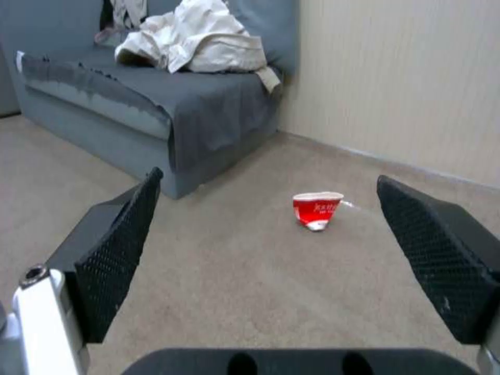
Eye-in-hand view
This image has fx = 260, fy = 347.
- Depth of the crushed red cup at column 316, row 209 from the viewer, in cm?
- About 77.7 centimetres.
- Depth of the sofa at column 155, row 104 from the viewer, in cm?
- About 76.5 centimetres.
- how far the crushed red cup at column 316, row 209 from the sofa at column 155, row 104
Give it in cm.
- The distance is about 54.2 centimetres.
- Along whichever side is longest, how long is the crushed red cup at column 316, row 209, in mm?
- Maybe 127 millimetres.
